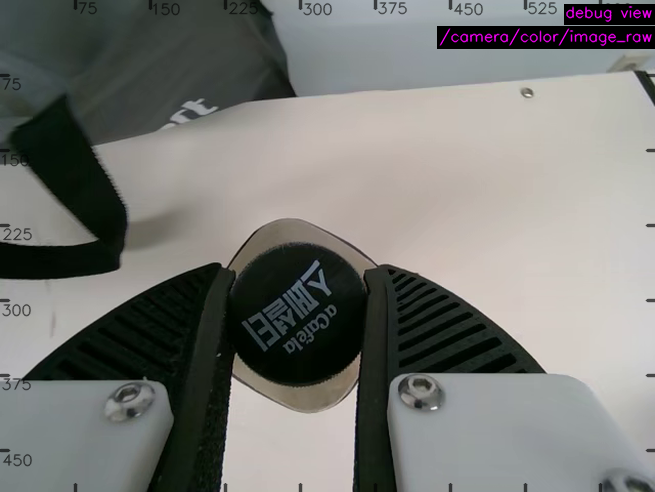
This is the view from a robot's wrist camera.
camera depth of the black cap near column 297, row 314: 4 in
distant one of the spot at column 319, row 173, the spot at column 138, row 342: the spot at column 319, row 173
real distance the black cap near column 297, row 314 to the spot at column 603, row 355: 14 in
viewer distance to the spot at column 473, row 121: 17 in
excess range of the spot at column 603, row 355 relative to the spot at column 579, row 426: 11 in
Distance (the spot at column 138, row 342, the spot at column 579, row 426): 3 in
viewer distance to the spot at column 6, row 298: 12 in
